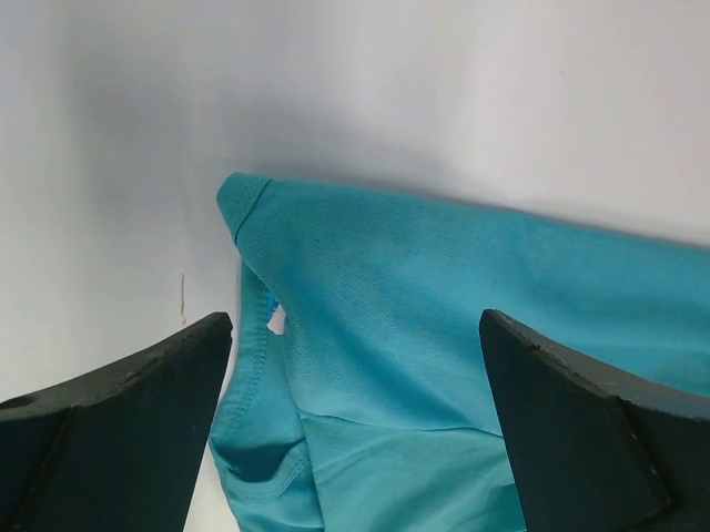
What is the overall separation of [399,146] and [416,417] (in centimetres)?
13.2

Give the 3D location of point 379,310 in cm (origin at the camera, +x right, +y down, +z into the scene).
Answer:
(0.9, 1.8, 19.4)

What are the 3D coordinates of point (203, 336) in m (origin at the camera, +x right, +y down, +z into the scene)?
(-0.045, 0.019, 0.125)

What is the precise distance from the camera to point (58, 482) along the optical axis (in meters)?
0.07

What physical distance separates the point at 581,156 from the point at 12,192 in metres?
0.25

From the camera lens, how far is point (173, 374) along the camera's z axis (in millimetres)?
104

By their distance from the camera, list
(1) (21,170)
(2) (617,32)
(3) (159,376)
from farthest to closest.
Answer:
(2) (617,32), (1) (21,170), (3) (159,376)

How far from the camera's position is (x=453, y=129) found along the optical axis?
0.646 feet

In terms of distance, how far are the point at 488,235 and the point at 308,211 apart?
88 mm

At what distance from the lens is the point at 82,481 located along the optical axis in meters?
0.07

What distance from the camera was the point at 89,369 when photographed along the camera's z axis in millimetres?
204

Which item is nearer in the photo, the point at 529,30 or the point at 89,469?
the point at 89,469

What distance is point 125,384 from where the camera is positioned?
0.282 ft

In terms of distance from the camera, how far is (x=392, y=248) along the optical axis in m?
0.19

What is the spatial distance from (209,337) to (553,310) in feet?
0.59

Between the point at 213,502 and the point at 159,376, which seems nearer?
the point at 159,376

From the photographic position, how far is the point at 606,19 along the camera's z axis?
7.61 inches

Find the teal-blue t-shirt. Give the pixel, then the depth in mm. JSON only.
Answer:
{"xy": [444, 288], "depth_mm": 200}
